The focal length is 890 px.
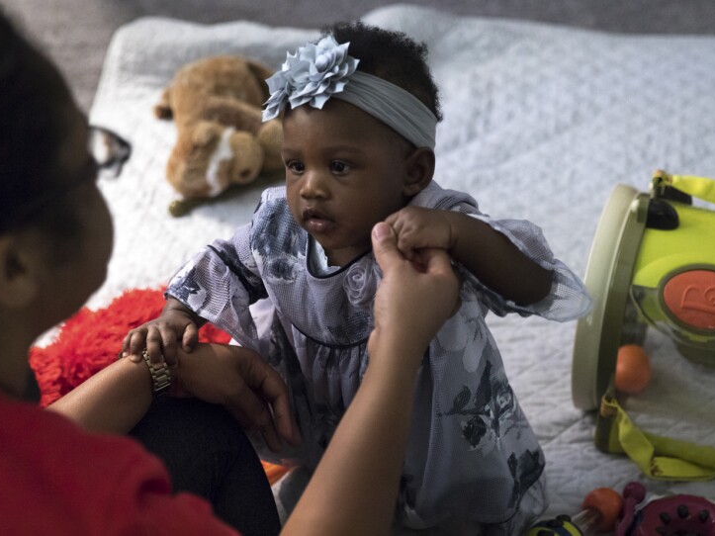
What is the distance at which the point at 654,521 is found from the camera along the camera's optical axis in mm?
1029

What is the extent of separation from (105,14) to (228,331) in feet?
5.92

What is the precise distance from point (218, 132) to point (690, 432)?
95 cm

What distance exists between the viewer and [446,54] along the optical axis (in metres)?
1.99

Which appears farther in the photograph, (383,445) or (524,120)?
(524,120)

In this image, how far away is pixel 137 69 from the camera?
200cm

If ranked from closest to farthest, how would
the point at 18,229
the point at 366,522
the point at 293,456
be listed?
the point at 18,229, the point at 366,522, the point at 293,456

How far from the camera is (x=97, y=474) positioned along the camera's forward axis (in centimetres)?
54

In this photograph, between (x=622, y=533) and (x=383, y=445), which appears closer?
(x=383, y=445)

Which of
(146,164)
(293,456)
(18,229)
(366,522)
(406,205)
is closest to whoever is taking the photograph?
(18,229)

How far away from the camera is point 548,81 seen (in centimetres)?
188

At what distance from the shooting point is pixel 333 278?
2.96 ft

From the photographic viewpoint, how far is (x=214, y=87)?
1744mm

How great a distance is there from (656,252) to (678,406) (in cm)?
23

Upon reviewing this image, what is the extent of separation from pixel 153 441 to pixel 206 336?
31cm

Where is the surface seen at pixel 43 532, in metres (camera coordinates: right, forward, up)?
(-0.19, 0.52, -0.16)

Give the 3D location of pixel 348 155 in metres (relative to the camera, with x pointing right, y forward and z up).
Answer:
(-0.01, 0.84, 0.11)

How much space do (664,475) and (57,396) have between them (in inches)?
30.1

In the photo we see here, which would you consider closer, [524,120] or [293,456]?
[293,456]

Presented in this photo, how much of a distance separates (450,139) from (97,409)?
1073mm

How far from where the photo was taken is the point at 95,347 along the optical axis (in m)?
1.13

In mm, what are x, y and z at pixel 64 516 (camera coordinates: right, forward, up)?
(-176, 532, -149)

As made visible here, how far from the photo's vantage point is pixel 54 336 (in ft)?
4.43
